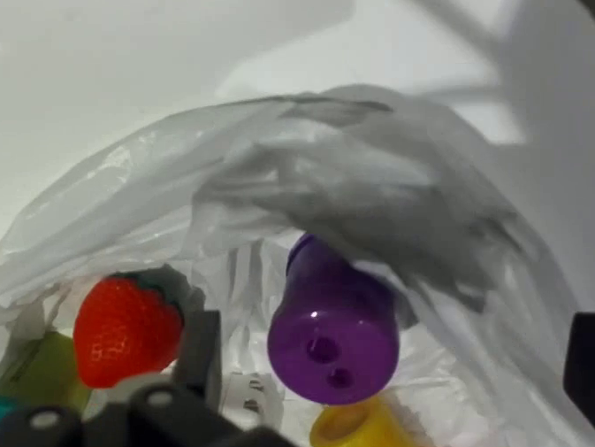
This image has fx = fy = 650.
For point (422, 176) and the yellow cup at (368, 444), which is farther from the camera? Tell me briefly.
It would be the yellow cup at (368, 444).

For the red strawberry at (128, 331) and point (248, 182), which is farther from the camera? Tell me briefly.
It would be the red strawberry at (128, 331).

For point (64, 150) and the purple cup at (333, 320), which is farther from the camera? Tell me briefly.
It would be point (64, 150).

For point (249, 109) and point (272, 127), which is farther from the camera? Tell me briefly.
It would be point (249, 109).

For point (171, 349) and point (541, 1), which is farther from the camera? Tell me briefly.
It would be point (171, 349).

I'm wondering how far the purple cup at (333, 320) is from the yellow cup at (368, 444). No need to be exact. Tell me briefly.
~8 cm

